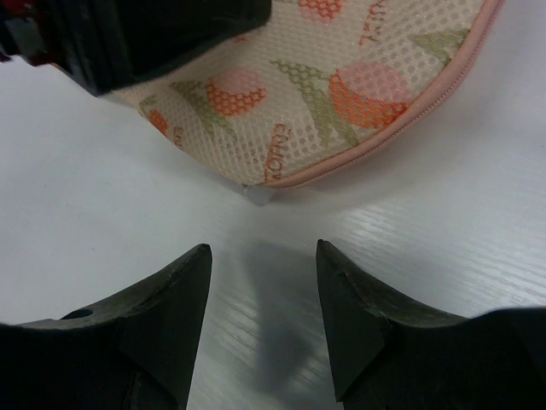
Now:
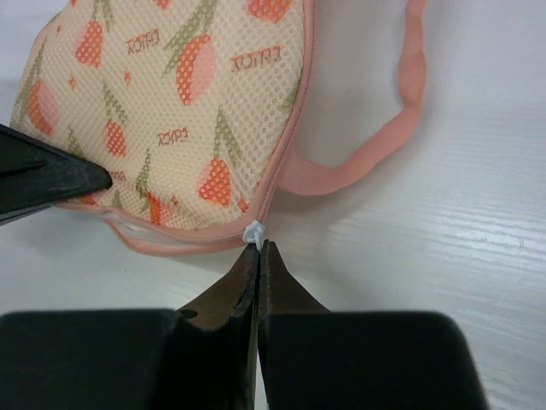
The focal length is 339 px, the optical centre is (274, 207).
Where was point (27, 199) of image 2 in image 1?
moved
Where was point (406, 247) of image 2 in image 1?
hidden
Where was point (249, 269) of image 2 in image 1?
on the gripper
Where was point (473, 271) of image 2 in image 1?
out of view
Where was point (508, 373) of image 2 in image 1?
out of view
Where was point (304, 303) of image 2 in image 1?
on the gripper
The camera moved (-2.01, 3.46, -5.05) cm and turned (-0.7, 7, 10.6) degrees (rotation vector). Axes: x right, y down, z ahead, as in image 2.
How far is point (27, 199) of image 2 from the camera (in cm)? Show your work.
Match in image 1: it moved, so can't triangulate
Estimated depth ≈ 19.0 cm
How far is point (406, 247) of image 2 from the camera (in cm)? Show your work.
Match in image 1: hidden, so can't triangulate
Estimated depth ≈ 18.0 cm
